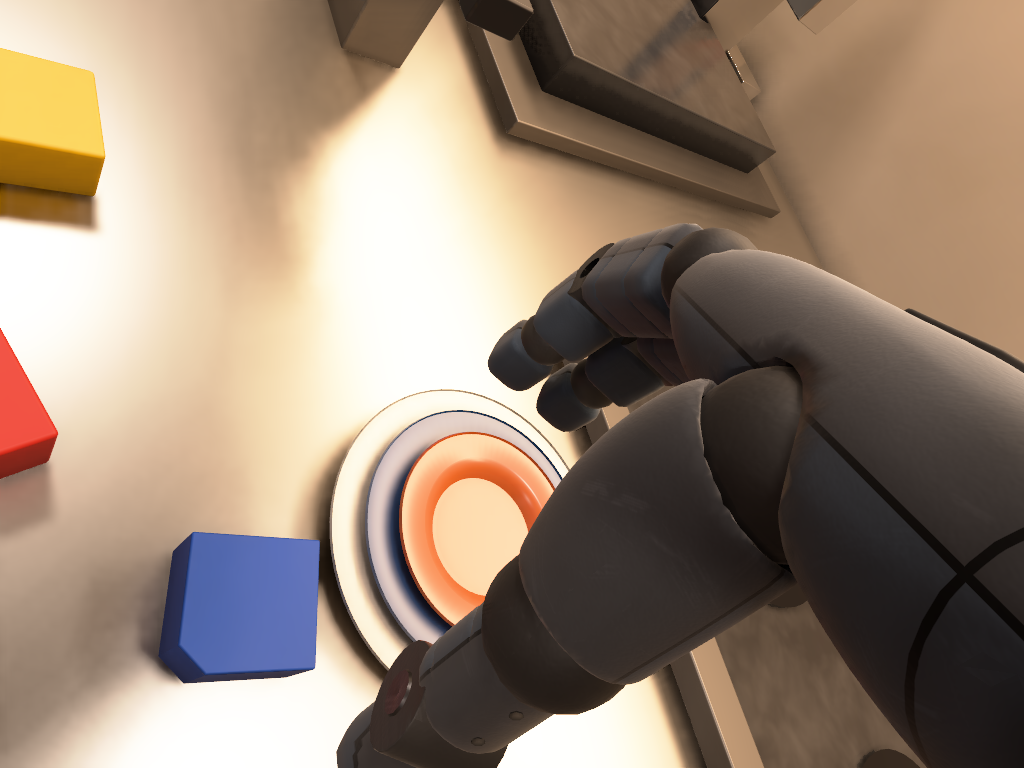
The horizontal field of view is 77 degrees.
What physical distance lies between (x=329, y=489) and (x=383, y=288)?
0.441 feet

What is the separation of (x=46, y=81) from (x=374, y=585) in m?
0.265

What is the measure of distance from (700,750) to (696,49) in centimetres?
74.7

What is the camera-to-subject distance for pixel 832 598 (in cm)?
5.7

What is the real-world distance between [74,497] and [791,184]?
988 mm

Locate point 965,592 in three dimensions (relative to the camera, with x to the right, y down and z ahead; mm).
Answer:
(33, 15, 46)

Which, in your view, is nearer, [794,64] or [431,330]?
[431,330]

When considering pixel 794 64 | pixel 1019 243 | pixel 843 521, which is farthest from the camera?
pixel 794 64

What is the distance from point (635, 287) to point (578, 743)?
0.987 ft

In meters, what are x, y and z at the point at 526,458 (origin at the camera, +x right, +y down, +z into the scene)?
(0.008, 0.043, 0.371)

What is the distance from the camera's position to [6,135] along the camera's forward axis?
0.259m

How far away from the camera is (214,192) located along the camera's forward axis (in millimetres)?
345

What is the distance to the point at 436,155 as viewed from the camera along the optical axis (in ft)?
1.572

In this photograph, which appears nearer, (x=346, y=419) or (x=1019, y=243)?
(x=346, y=419)

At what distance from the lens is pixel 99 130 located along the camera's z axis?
28.6 centimetres

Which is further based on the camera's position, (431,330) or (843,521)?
(431,330)

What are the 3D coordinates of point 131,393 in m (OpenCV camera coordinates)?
(-0.164, 0.004, 0.276)

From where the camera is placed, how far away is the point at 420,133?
18.83 inches

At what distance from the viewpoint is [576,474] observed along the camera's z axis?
0.272 feet

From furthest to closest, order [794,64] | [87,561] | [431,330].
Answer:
[794,64], [431,330], [87,561]

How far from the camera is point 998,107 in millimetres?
776

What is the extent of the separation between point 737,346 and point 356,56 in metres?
0.476

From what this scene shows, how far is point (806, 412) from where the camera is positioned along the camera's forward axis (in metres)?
0.065
